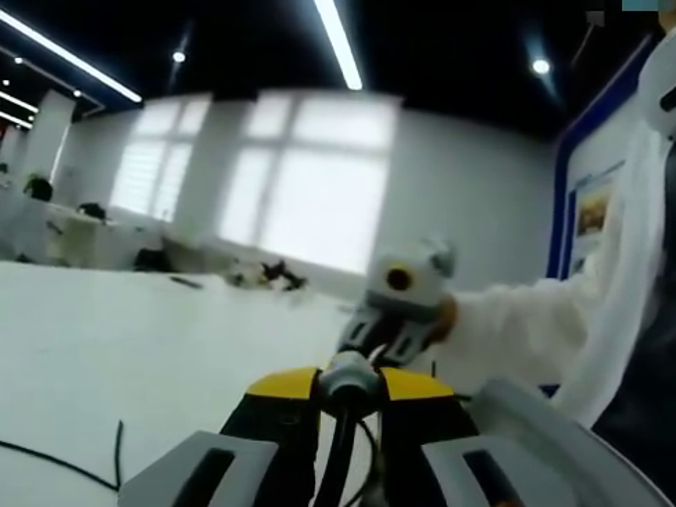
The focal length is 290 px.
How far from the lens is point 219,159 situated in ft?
9.389

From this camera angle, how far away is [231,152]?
2.840m

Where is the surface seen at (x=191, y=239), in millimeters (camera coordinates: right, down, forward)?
(-1522, -128, 2775)

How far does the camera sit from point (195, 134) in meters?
2.954

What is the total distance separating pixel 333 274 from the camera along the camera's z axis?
257.5 centimetres

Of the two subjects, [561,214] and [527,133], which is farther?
[527,133]

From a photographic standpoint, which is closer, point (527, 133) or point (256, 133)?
point (527, 133)

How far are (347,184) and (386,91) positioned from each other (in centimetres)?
105.4

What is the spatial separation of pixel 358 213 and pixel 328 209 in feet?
0.914

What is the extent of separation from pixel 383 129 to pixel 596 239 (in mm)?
2062

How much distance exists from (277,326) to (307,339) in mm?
135

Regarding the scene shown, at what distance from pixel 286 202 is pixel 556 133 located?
2.829m

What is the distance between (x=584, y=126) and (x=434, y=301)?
2.502 m

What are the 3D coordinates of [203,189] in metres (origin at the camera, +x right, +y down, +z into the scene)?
(-1.450, -0.668, 2.874)

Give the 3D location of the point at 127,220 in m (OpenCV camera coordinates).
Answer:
(-2.746, -0.389, 3.092)

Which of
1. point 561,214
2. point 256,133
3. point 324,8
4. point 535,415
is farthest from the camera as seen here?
point 256,133

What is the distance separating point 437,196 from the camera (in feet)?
7.961

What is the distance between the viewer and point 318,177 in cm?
264.5

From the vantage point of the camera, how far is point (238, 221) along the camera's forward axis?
2.770 metres

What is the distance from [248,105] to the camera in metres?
2.848

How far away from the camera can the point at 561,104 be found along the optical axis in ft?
6.370

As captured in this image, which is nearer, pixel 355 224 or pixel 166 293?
pixel 166 293

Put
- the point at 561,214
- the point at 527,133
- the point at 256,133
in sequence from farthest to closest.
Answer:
the point at 256,133
the point at 527,133
the point at 561,214
